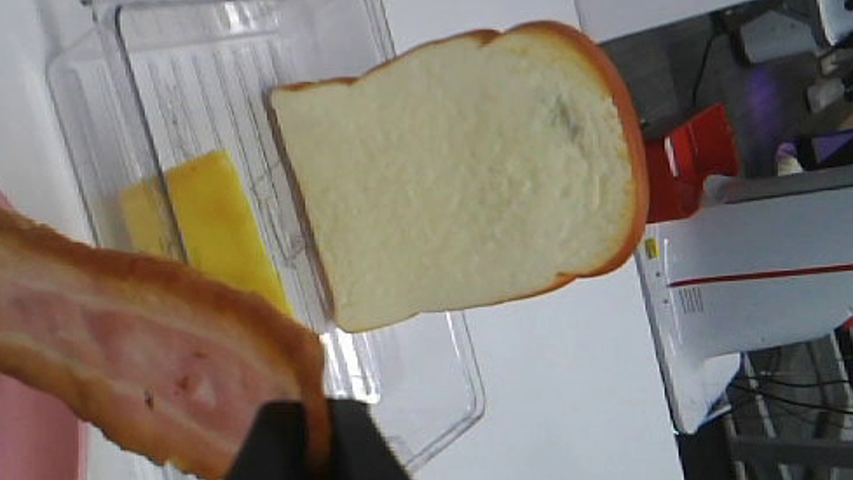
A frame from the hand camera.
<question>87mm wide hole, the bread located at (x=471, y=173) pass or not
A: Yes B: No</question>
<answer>B</answer>
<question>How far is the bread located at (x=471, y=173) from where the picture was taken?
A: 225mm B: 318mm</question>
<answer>B</answer>
